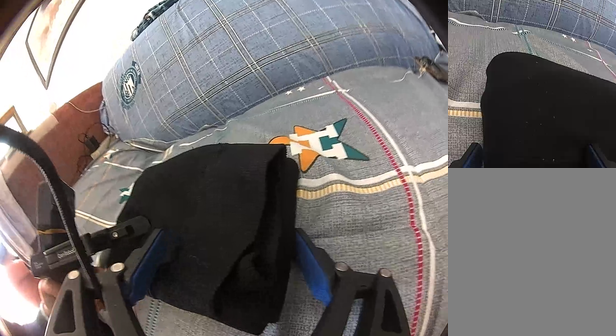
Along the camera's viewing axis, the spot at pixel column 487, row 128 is 109 millimetres out.
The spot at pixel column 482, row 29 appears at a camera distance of 265 millimetres.
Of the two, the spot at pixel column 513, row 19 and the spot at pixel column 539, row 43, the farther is the spot at pixel column 513, row 19.
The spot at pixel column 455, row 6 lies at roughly 295 millimetres from the camera.
